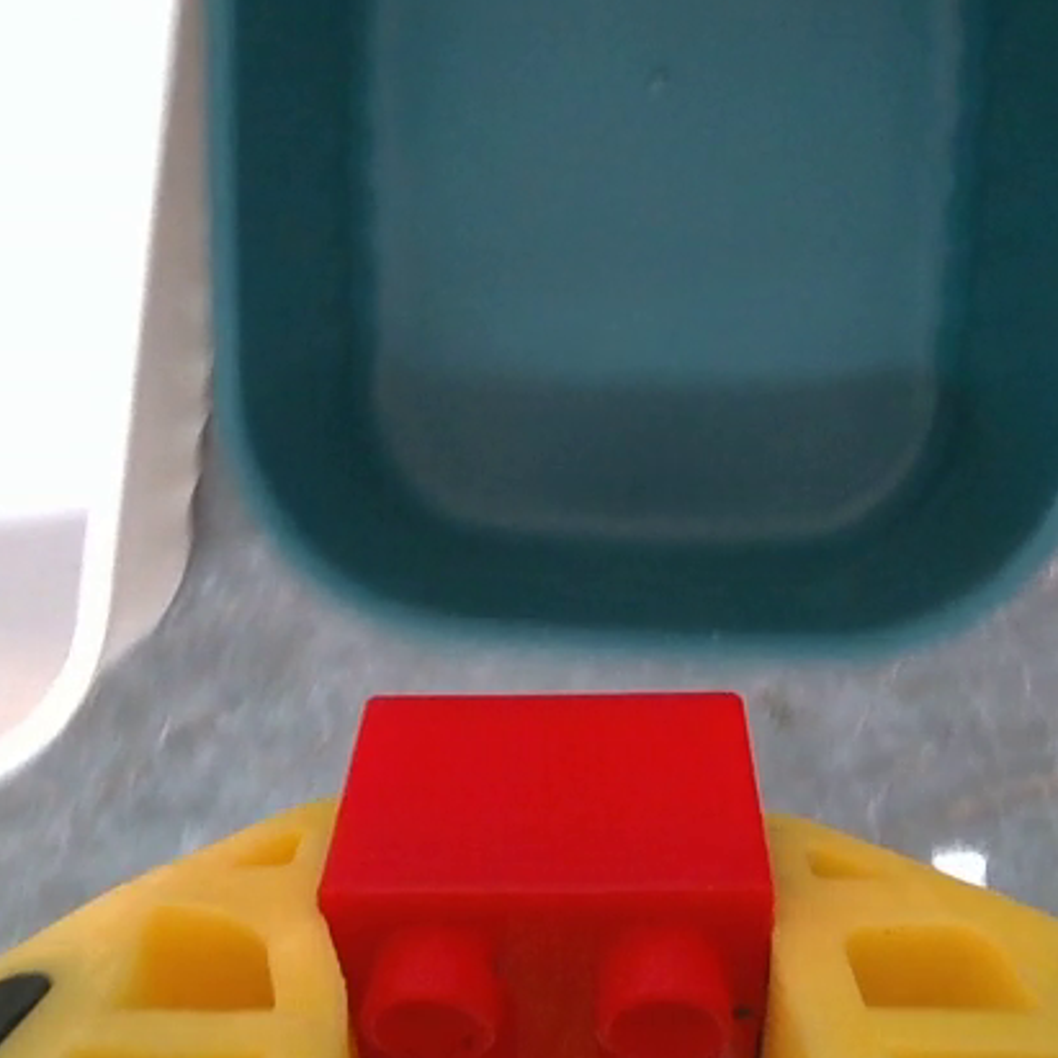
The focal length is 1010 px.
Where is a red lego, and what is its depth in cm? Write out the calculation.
Location: (549, 899)
Edges: (320, 903), (770, 903)
Span in pixels = 770 - 320 = 450 px
Physical span: about 3.0 cm
Depth = focal length * physical span / span in pixels = 1010 * 3.0 / 450 = 6.7 cm
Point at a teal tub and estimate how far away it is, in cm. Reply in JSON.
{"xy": [675, 217], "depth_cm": 24.0}
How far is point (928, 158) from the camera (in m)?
0.233
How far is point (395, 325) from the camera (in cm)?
24.6
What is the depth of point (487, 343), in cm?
24.6
